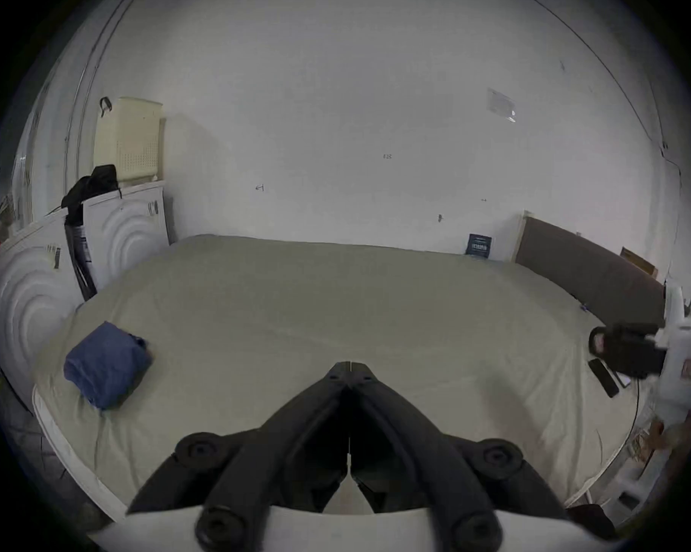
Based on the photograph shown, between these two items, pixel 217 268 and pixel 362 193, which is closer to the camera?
pixel 217 268

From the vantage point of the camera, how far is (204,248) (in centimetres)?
85.5

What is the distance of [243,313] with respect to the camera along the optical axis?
1.551 ft

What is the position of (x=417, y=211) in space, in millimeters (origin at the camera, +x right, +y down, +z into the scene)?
(379, -347, 1070)

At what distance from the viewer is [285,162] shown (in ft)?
3.130

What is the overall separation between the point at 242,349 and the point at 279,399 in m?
0.139

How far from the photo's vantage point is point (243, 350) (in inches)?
14.65

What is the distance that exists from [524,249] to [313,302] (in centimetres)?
126.9

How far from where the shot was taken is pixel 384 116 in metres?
0.857

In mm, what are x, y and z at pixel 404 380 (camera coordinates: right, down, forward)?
(103, 186, 342)

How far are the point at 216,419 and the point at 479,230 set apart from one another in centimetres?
141.2

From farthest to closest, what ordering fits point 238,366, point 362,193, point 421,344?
point 362,193 → point 421,344 → point 238,366

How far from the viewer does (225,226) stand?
1.086 metres

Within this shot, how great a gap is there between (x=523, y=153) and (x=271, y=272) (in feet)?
5.107

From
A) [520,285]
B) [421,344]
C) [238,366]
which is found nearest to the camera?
[238,366]

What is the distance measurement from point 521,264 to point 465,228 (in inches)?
17.02

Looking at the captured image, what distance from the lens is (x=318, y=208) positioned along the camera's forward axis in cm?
106.1

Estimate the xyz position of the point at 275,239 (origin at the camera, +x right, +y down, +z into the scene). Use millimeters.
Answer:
(-381, -201, 1126)

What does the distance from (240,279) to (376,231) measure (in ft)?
2.422

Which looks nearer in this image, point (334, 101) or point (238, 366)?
point (238, 366)

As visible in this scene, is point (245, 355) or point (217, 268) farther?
point (217, 268)

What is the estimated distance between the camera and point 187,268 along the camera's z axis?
658 millimetres

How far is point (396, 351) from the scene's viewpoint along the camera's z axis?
16.12 inches
